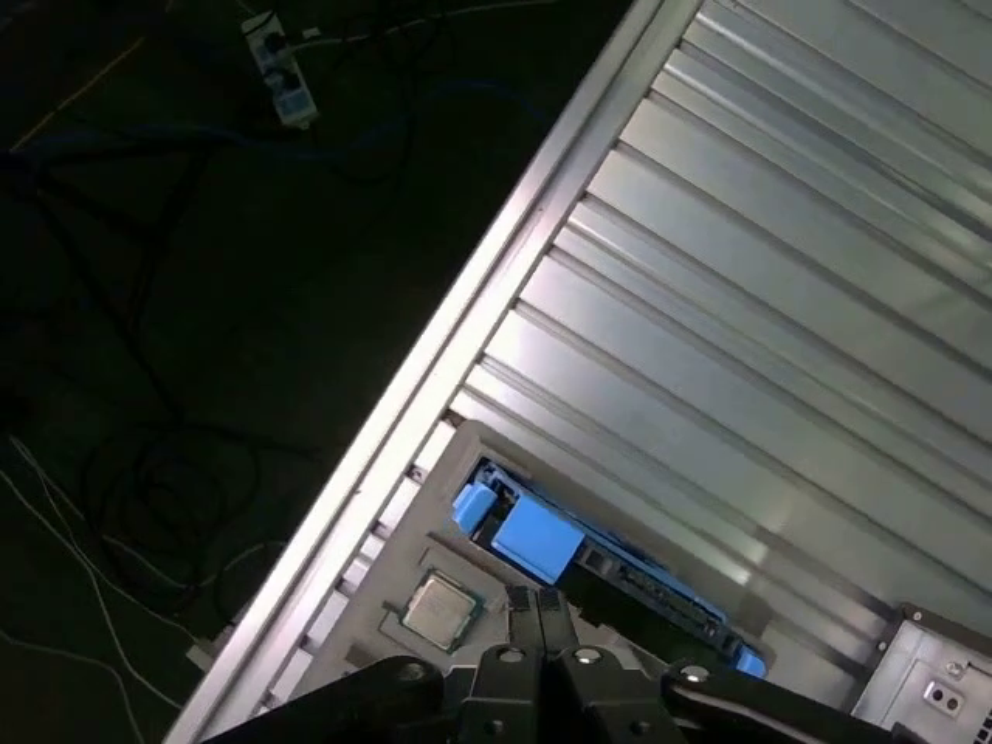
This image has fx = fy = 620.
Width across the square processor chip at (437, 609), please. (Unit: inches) approximately 1.4 inches
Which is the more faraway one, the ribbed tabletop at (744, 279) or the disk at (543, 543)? the ribbed tabletop
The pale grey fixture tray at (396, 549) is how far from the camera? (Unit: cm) approximately 35.8 centimetres
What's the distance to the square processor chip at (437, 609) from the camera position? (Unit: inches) approximately 13.6 inches
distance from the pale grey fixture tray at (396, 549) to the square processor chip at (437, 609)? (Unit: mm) approximately 42 millimetres
